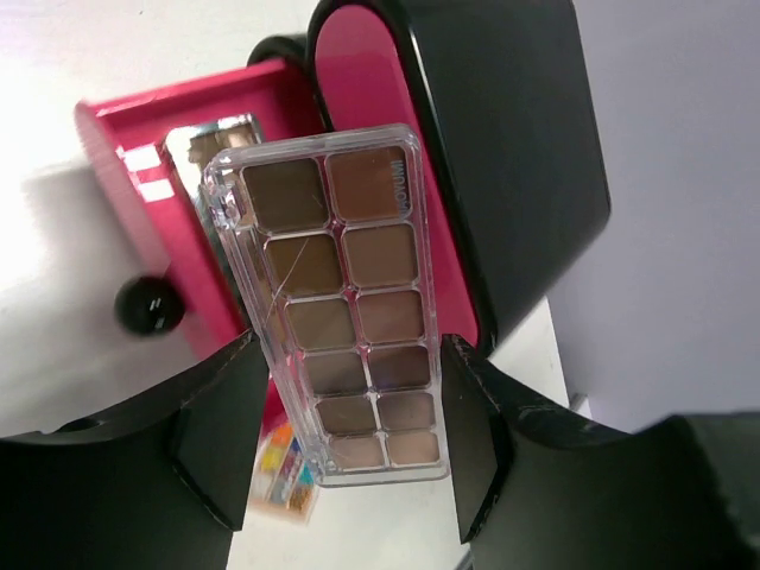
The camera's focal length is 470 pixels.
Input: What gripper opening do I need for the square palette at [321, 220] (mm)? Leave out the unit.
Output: 53
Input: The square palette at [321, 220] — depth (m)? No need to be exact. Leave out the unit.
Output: 0.12
